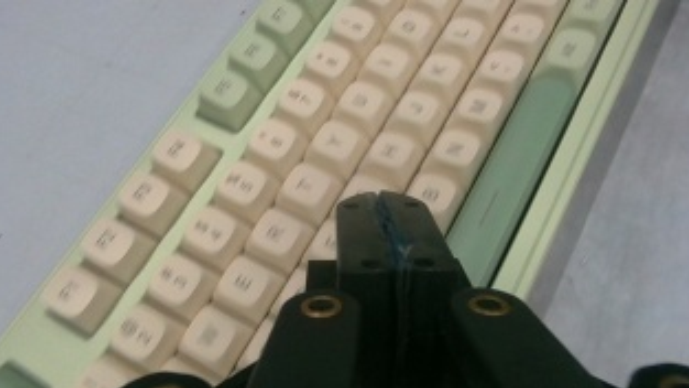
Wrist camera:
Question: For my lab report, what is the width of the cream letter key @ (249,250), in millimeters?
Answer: Somewhere near 16 millimeters.

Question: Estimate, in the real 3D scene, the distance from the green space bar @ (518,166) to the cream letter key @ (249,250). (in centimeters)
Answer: Around 8.9 centimeters, point to point.

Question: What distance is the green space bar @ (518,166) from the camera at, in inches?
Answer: 6.0 inches, roughly.

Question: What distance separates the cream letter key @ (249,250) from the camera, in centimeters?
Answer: About 15.1 centimeters from the camera.

